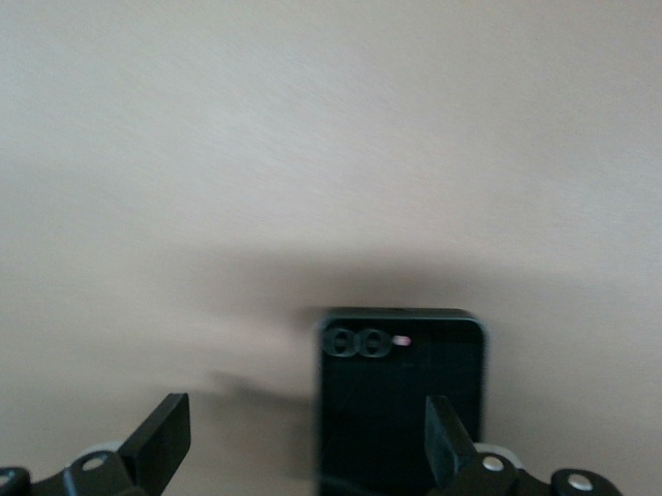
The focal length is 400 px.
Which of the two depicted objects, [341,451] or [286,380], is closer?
[341,451]

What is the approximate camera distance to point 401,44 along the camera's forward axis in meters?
0.16

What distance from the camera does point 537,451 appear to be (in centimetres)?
18.1

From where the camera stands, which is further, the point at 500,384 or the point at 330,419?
the point at 500,384

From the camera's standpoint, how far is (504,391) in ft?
0.58

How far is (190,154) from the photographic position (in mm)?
169

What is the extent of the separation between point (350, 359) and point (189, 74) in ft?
0.44

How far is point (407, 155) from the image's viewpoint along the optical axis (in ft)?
0.55

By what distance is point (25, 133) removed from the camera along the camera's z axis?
6.65 inches

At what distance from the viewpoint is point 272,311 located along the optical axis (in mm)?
176

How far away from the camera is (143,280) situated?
0.17 m

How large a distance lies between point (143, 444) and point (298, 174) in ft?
0.37

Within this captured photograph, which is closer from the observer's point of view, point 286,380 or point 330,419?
point 330,419

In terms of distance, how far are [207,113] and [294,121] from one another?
37mm

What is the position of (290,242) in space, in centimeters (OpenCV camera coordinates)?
(-1.9, -0.4, 17.2)

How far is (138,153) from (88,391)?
110mm

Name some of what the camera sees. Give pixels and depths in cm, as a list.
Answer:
- squarish black folded phone (388,409): 15.5 cm

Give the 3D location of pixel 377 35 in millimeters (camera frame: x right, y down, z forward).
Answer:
(17, -89, 163)
